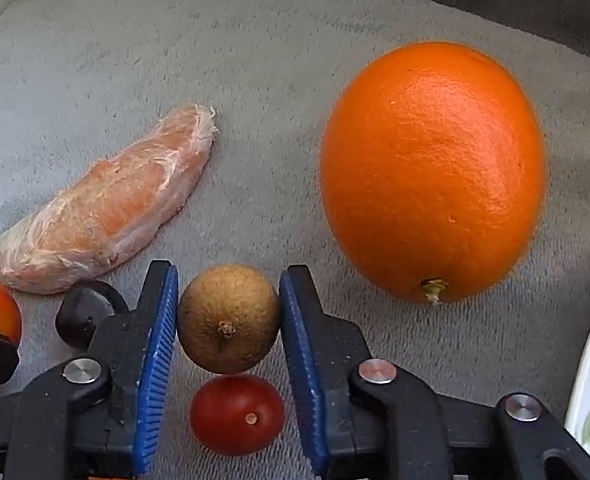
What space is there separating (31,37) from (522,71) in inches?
10.47

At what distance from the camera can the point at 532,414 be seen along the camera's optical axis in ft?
0.243

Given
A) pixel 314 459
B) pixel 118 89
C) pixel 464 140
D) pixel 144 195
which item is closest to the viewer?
pixel 314 459

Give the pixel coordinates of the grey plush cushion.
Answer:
(141, 66)

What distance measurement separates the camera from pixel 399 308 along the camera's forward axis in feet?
0.478

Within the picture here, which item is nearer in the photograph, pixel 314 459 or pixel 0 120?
pixel 314 459

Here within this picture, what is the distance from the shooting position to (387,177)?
110mm

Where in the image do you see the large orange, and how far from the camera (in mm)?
(431, 169), 105 mm

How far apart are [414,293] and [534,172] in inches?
1.66

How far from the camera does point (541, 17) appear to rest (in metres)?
0.199

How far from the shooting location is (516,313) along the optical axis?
0.137m

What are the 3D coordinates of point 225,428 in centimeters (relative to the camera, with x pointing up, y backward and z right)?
(-4.9, -11.9, -1.6)

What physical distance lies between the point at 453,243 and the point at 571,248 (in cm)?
6.5

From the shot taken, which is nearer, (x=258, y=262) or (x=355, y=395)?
(x=355, y=395)

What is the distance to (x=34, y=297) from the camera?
6.49 inches

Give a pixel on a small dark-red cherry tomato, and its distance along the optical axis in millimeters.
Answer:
(238, 414), 120 millimeters

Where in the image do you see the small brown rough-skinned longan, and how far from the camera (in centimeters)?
(228, 318), 11.1 centimeters

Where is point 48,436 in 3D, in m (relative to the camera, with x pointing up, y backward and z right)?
(-0.031, -0.063, -0.035)

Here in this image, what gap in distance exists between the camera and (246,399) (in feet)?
0.399

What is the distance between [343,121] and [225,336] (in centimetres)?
6.0

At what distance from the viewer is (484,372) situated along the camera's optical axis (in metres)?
0.132
